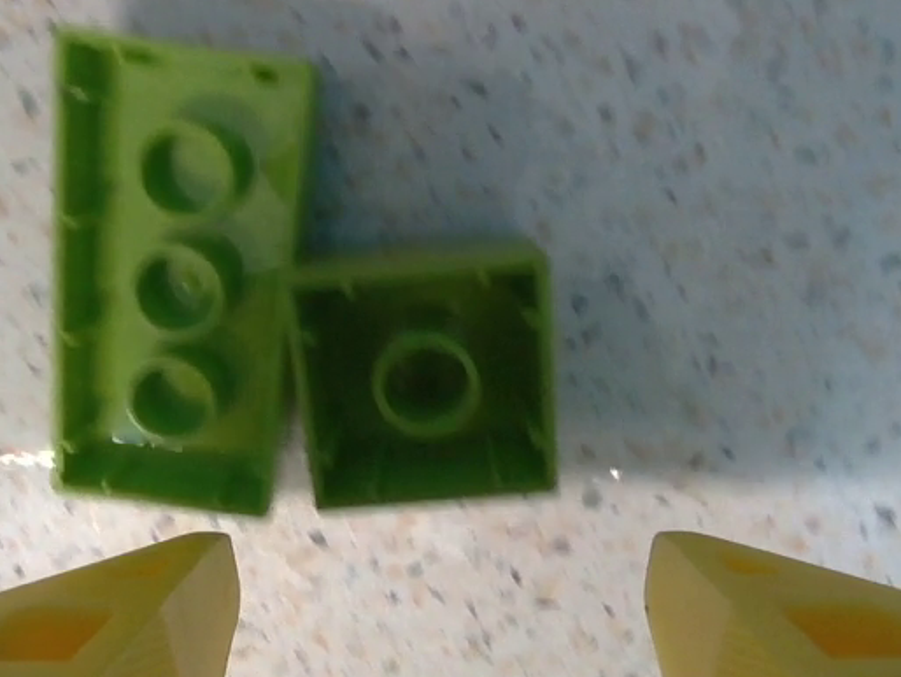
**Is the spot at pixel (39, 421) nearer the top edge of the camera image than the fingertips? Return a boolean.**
True.

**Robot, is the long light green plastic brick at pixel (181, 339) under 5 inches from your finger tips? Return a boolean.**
True

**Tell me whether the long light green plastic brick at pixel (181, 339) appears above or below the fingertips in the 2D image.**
Above.

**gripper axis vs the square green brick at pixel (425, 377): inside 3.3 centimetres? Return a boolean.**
True

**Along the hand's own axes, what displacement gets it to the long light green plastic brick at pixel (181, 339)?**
3.7 centimetres to the left, then 2.5 centimetres up, then 1.9 centimetres forward.

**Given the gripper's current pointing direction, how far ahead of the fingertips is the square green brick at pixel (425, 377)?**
About 1.1 centimetres.

